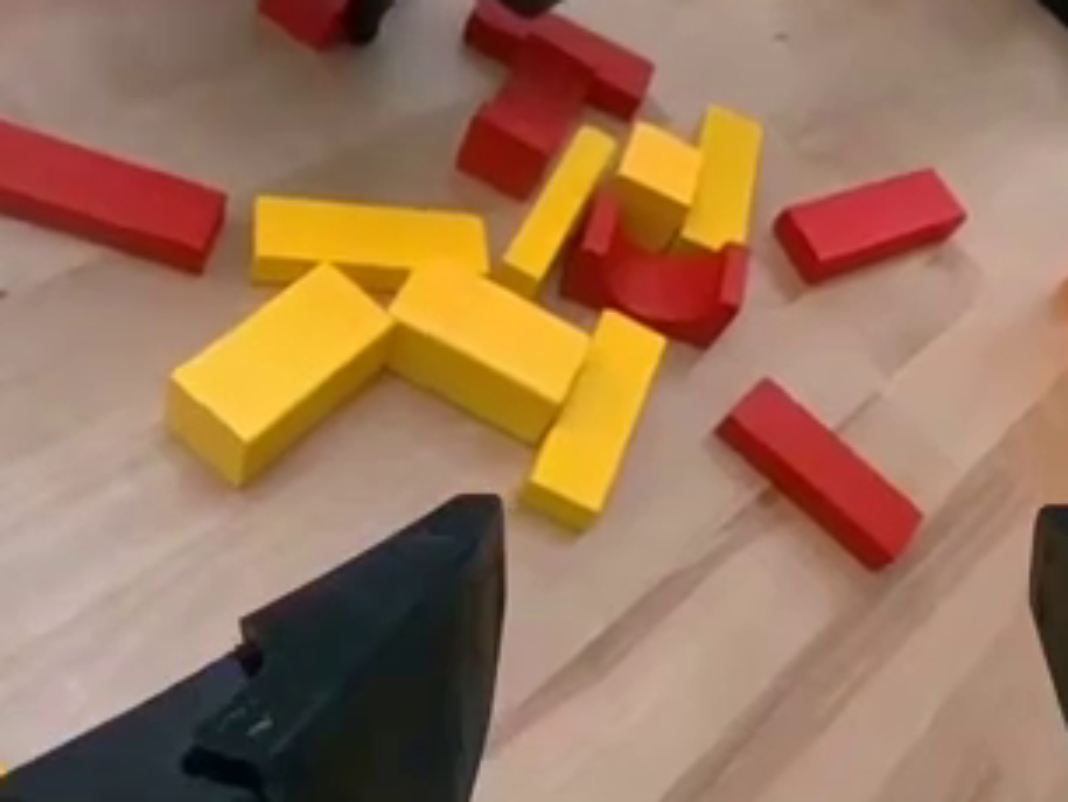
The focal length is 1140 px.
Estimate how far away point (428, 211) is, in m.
0.38
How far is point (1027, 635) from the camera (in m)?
0.41
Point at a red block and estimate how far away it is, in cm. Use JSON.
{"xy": [40, 180], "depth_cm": 33.7}
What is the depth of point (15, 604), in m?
0.29
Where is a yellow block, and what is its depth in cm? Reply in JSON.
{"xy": [288, 365], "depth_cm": 32.3}
